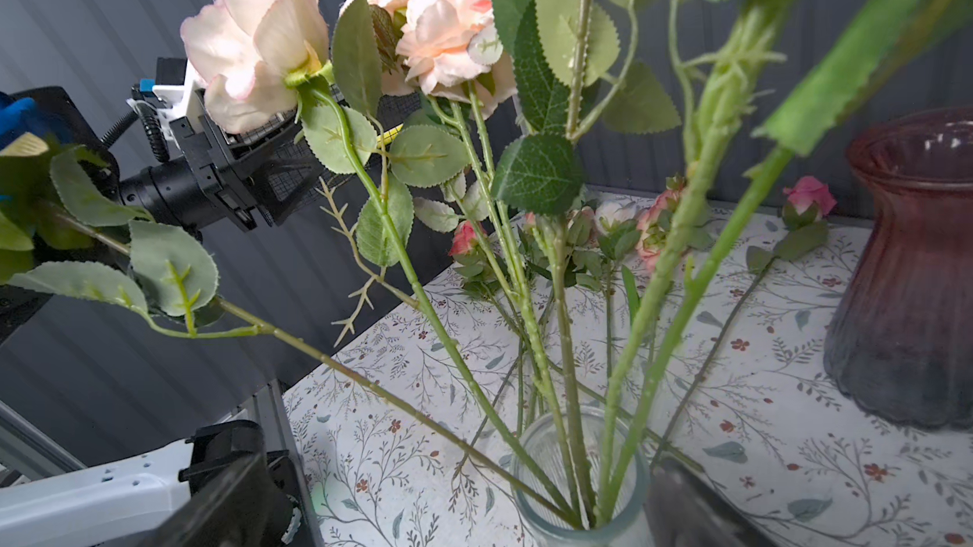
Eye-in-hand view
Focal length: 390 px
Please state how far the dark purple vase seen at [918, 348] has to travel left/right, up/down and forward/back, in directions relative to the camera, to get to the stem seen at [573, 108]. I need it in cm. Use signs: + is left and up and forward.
+28.0, +12.1, -11.2

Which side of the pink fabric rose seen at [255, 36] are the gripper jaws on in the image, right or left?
right

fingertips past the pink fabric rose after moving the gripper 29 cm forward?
Yes.

